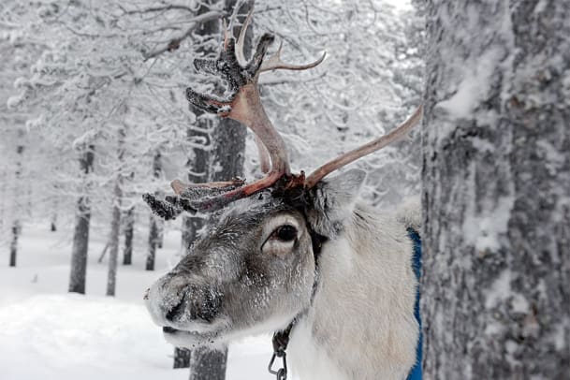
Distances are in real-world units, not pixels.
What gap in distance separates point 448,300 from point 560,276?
0.23m

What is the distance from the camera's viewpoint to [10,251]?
23.5m

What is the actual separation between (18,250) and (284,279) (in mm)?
28098

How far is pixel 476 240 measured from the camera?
940mm

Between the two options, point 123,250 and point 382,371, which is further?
point 123,250

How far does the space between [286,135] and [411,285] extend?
5841mm

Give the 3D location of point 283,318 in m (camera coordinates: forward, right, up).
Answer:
(2.54, -0.01, -0.69)

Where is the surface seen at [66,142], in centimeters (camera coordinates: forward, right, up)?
(1413, -646, 140)

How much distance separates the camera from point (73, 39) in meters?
6.82

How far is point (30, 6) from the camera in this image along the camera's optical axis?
24.7 feet

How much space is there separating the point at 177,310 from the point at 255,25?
5.07 meters

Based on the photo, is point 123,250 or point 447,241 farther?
point 123,250

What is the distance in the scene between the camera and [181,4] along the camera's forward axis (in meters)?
6.47

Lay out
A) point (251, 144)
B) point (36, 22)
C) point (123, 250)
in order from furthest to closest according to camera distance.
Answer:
point (123, 250), point (251, 144), point (36, 22)

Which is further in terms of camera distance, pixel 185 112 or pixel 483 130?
pixel 185 112

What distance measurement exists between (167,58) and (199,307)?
6.11 metres

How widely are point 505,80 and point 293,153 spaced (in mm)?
10327

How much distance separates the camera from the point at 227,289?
2377mm

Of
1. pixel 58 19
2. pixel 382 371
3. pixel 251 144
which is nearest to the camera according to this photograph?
pixel 382 371

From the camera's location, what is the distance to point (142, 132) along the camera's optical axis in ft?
30.5

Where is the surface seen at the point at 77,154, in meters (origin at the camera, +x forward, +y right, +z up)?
(16.50, -7.19, 1.21)

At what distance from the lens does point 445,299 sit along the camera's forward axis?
1009 millimetres

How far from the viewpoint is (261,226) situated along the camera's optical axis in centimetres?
250
